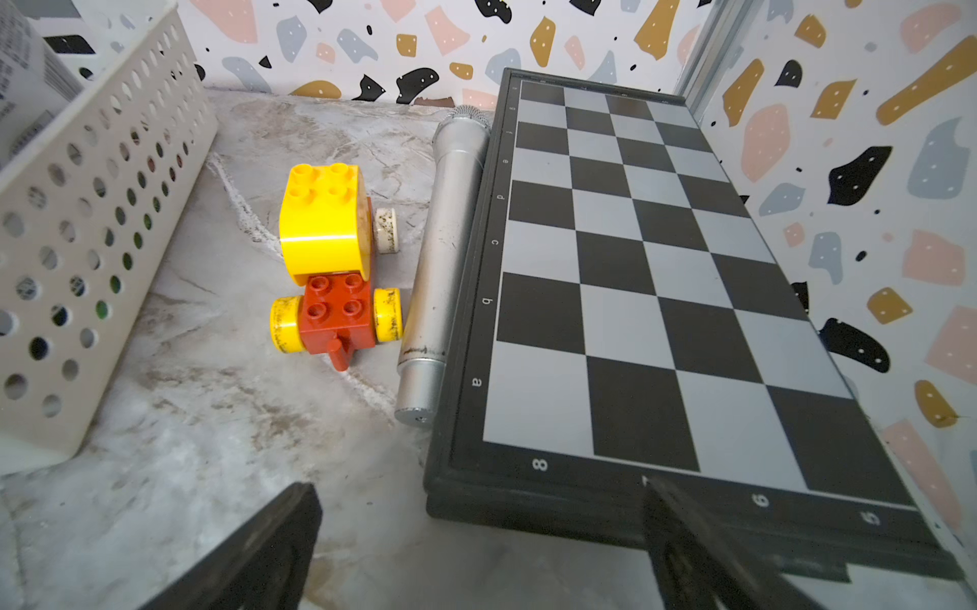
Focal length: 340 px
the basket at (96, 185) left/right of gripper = left
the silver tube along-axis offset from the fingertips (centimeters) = 21.2
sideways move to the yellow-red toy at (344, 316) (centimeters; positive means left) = 6.7
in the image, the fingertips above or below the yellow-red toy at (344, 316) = below
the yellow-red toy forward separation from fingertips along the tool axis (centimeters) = 8.1
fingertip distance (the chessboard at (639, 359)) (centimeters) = 9.3
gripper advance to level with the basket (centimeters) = 10.4
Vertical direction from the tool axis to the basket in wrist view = up
